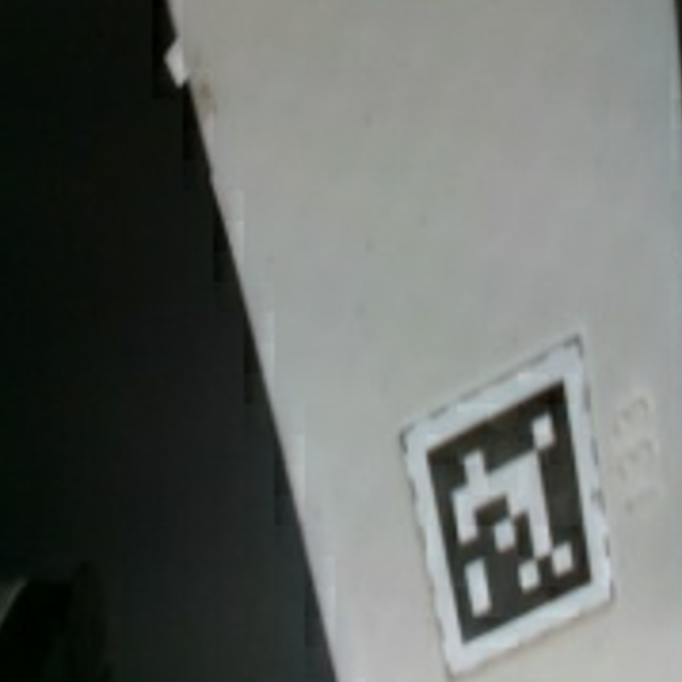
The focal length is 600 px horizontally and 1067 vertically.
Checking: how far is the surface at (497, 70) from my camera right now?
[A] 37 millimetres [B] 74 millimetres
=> B
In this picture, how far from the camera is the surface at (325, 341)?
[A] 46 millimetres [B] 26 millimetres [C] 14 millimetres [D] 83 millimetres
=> D
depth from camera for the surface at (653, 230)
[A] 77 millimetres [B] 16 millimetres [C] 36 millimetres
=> A
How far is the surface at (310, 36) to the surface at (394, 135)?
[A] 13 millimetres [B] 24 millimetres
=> A
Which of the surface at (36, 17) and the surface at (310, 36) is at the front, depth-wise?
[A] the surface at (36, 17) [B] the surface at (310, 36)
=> B
